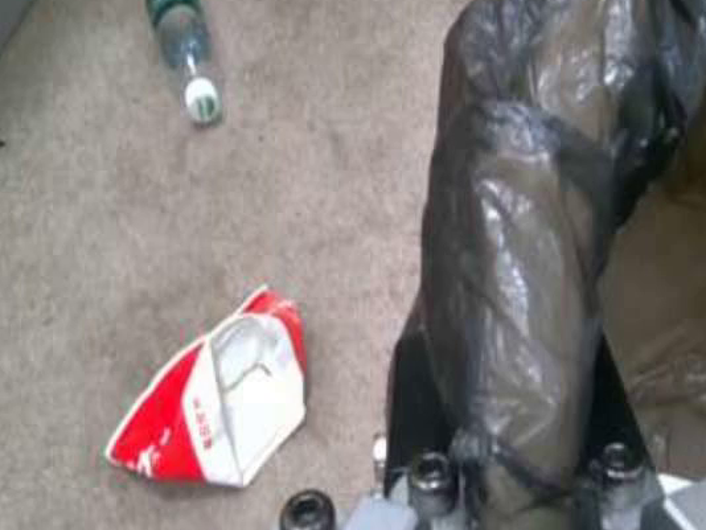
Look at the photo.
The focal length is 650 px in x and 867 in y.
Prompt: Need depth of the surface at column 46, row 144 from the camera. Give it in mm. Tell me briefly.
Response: The surface at column 46, row 144 sits about 723 millimetres away.

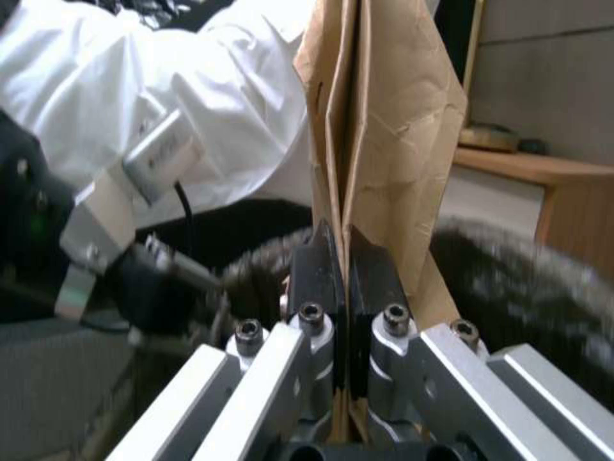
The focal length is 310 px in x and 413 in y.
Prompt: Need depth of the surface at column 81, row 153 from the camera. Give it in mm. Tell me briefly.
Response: The surface at column 81, row 153 sits about 416 millimetres away.

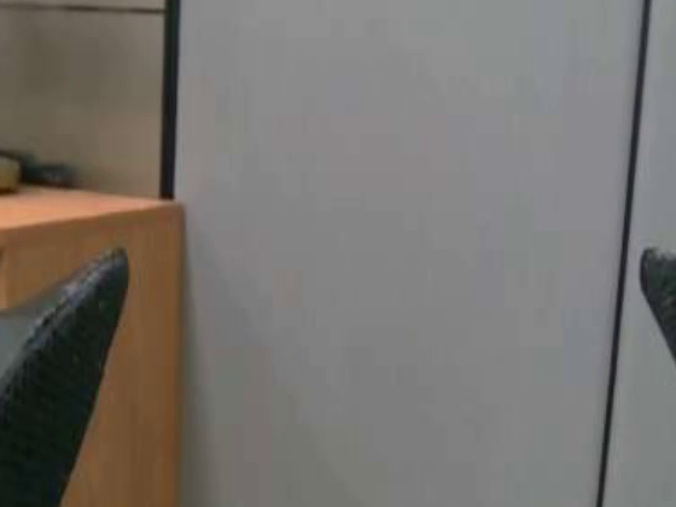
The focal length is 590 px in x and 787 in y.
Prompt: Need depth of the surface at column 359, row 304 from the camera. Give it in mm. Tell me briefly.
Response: The surface at column 359, row 304 sits about 751 millimetres away.

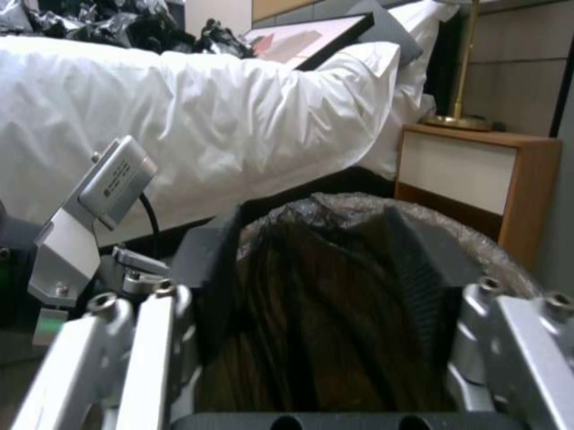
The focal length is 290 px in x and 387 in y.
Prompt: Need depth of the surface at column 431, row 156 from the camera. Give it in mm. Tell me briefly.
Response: The surface at column 431, row 156 sits about 1026 millimetres away.

